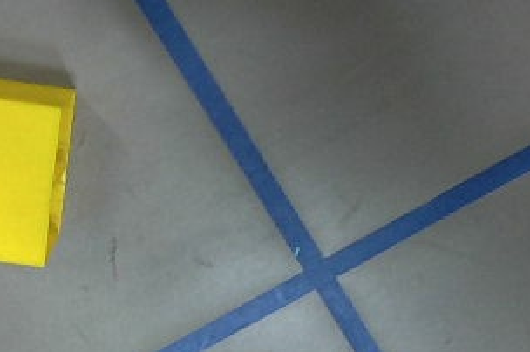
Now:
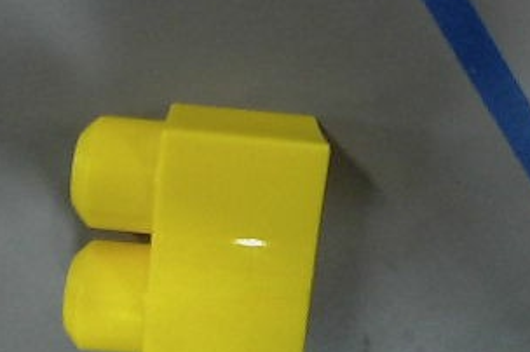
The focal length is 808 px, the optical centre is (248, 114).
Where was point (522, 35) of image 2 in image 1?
[213, 43]
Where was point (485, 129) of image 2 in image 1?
[190, 103]
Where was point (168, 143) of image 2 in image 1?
out of view
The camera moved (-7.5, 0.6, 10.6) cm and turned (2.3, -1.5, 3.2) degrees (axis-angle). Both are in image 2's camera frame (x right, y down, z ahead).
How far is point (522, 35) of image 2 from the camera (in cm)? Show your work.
Same point in image 1: (213, 43)
Lens distortion: small
With the camera's turn undone = (213, 43) rotated by (-2.3, 1.5, -3.2) degrees = (231, 77)
Disparity in x = 231 - 522 = -291 px
Pixels from centre = 231 - 248 = -17 px
Depth = (focal length · move right - pixels from centre · move ahead) / disparity = (808 · (-7.5) - (-17) · 10.6) / (-291) = (-6060 - (-180.2)) / (-291) = -5879.8 / (-291) = 20.2 cm
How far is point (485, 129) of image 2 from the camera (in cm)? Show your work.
Same point in image 1: (190, 103)
Lens distortion: small
With the camera's turn undone = (190, 103) rotated by (-2.3, 1.5, -3.2) degrees = (212, 138)
Disparity in x = 212 - 485 = -273 px
Pixels from centre = 212 - 248 = -36 px
Depth = (focal length · move right - pixels from centre · move ahead) / disparity = (808 · (-7.5) - (-36) · 10.6) / (-273) = (-6060 - (-381.6)) / (-273) = -5678.4 / (-273) = 20.8 cm
